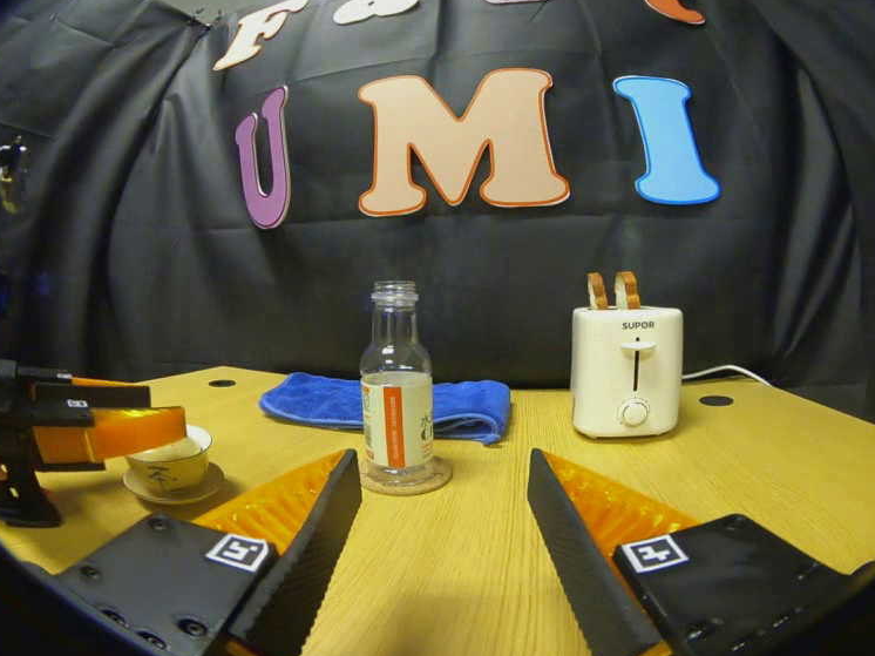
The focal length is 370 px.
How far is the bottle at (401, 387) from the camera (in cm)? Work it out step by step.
Actual span ≈ 5.6 cm
Edges: (361, 388), (432, 387)
Apparent span = √((432 - 361)² + (388 - 387)²) = 71 px
Distance = focal length × actual span / apparent span = 370 × 5.6 / 71 = 29.2 cm
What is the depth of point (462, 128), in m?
0.598
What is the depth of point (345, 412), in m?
0.441
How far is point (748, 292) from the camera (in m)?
0.502
